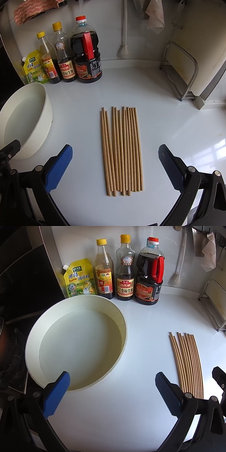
At what distance from the camera does the wooden chopsticks @ [121, 149] appear (centimetres)?
25 centimetres

Going by depth from the camera, is pixel [66, 190] the nearer one relative to the white countertop @ [175, 125]?
yes

Who's farther from the camera here, pixel [199, 125] or the white round basin @ [45, 111]?
pixel [199, 125]

Which one is deeper in the image, pixel [51, 139] or pixel [110, 77]?
pixel [110, 77]

Of the two, pixel [101, 131] and pixel [156, 70], which one is farther back?
pixel [156, 70]

How far do you reckon the wooden chopsticks @ [121, 149] is from the white countertop @ [175, 125] (centimetres)?
19 centimetres

